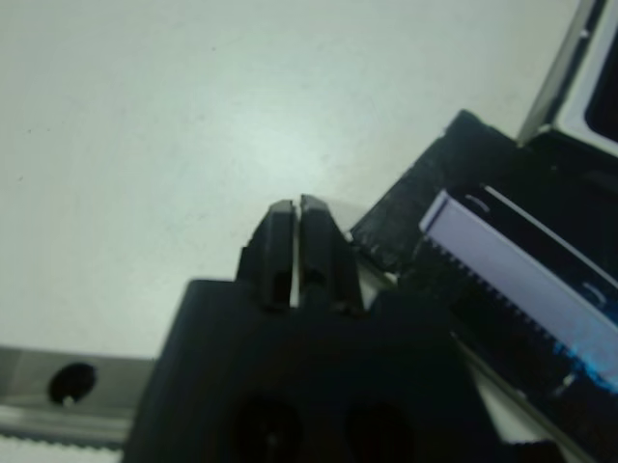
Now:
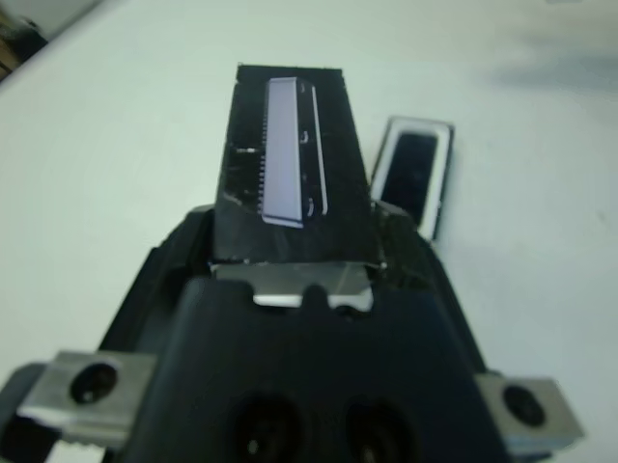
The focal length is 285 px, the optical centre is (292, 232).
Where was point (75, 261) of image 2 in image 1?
[22, 133]
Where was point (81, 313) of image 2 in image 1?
[29, 213]
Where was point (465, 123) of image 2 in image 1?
out of view
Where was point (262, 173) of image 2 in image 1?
moved
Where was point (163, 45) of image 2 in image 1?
out of view
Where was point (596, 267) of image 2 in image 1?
out of view
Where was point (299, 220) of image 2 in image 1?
moved
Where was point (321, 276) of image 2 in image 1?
moved
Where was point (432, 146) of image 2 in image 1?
out of view
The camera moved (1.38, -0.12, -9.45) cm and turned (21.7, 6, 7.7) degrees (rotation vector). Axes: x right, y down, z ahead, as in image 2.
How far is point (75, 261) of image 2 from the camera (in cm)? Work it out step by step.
Match in image 1: (22, 133)
Lens distortion: small
Corrected for the turn = (22, 133) rotated by (-21.7, -6, -7.7) degrees = (-34, 281)
Shift in x = -34 - 75 = -109 px
Pixels from centre = -34 - 292 = -326 px
Depth = (focal length × move right - pixels from centre × move ahead) / shift = (285 × 1.38 - (-326) × (-9.45)) / (-109) = (393.3 - 3080.7) / (-109) = -2687.4 / (-109) = 24.7 cm
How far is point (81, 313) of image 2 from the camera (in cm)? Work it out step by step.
Match in image 1: (29, 213)
Lens distortion: small
Corrected for the turn = (29, 213) rotated by (-21.7, -6, -7.7) degrees = (-50, 375)
Shift in x = -50 - 81 = -131 px
Pixels from centre = -50 - 292 = -342 px
Depth = (focal length × move right - pixels from centre × move ahead) / shift = (285 × 1.38 - (-342) × (-9.45)) / (-131) = (393.3 - 3231.9) / (-131) = -2838.6 / (-131) = 21.7 cm
